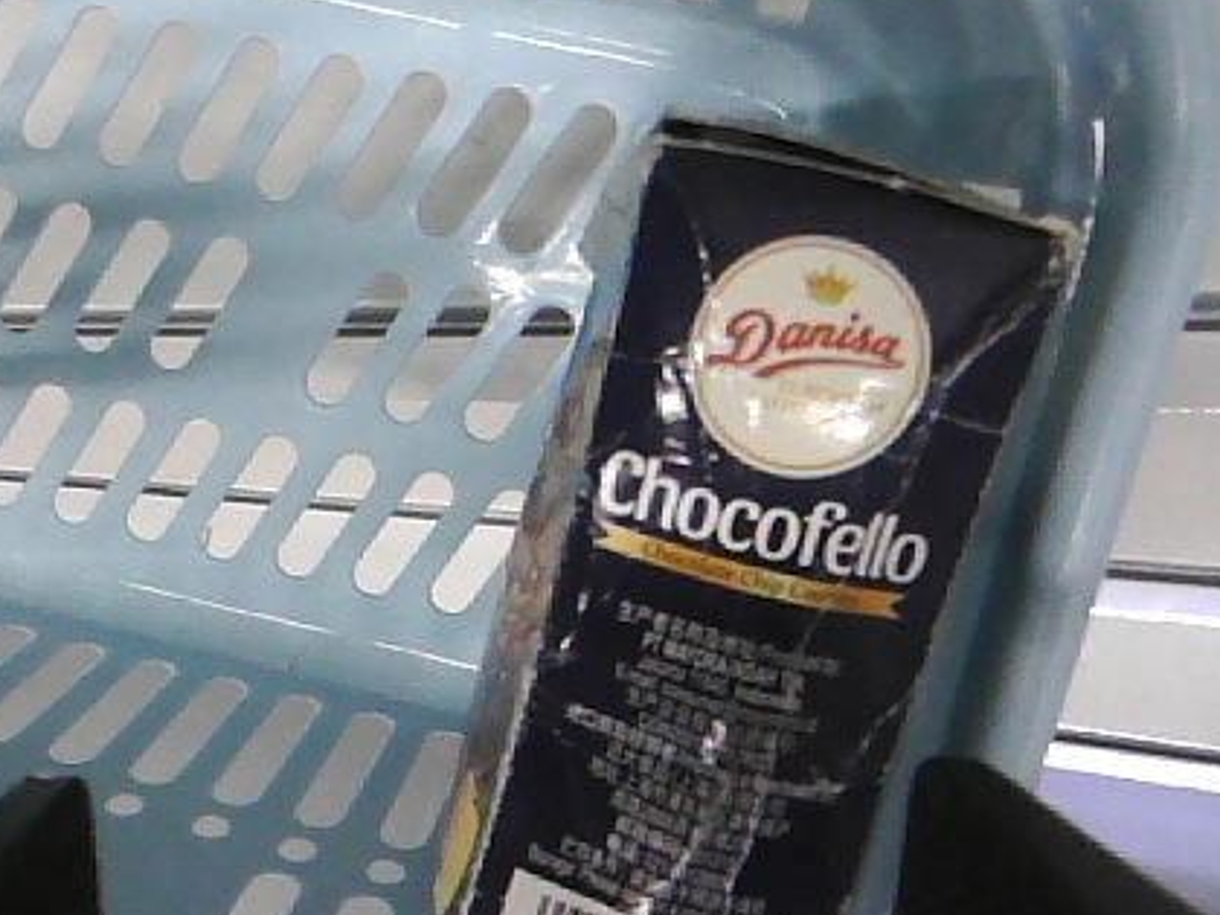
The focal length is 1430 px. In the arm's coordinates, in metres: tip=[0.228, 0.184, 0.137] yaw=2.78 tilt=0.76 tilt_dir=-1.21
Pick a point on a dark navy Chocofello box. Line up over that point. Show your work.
Dark navy Chocofello box: pixel (753, 710)
Where the gripper would land: (626, 862)
Offset right in the image ~ 0.014 m
Offset up in the image ~ 0.015 m
Image right, in the arm's axes = (cos(yaw), sin(yaw)) = (cos(2.78), sin(2.78)) = (-0.935, 0.354)
Image up, in the arm's axes = (-sin(yaw), cos(yaw)) = (-0.354, -0.935)
Move = offset right * image right + offset up * image up = 0.014 * (-0.935, 0.354) + 0.015 * (-0.354, -0.935) = (-0.018, -0.009) m
Goal = tip + move = (0.228, 0.184) + (-0.018, -0.009) = (0.210, 0.175) m
Length of the move = sqrt((-0.018)**2 + (-0.009)**2) = 0.02012 m
Lined up before moving (within 0.02 m)? 0.02012 >= 0.02, so no
